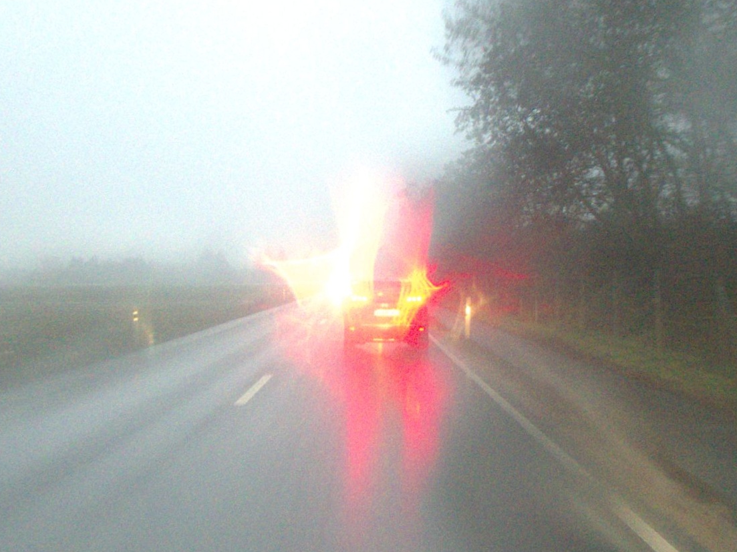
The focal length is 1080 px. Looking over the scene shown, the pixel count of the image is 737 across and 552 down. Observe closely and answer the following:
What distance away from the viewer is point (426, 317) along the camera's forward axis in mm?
21218

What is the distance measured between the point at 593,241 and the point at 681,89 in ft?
61.9

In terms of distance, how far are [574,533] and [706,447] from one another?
5.00 metres

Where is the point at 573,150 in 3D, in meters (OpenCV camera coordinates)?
(5.64, -3.30, 29.55)

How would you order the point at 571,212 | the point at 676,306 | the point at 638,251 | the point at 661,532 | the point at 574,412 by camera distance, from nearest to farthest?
the point at 661,532 → the point at 574,412 → the point at 676,306 → the point at 638,251 → the point at 571,212

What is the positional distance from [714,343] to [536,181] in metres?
12.0

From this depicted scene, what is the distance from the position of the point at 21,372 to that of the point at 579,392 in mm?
10143

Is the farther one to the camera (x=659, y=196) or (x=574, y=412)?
(x=659, y=196)

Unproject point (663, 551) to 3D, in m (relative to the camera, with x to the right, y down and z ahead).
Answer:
(1.76, 1.56, 6.37)

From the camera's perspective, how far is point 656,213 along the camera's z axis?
32.8 metres

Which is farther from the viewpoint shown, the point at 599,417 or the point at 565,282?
the point at 565,282

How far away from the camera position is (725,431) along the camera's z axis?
501 inches

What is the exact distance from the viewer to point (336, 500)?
24.3 ft

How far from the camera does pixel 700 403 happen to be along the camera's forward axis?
621 inches

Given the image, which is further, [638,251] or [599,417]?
[638,251]

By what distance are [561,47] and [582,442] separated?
13.0 metres

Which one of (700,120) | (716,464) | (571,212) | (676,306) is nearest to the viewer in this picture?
(716,464)

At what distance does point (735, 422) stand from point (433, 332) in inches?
319

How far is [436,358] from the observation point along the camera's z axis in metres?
21.1

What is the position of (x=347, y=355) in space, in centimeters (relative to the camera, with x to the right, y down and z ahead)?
(-41, 148, 2102)

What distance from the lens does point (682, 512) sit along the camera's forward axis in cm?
769

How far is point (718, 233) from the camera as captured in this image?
25.1 metres

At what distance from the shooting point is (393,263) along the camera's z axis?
2126 centimetres
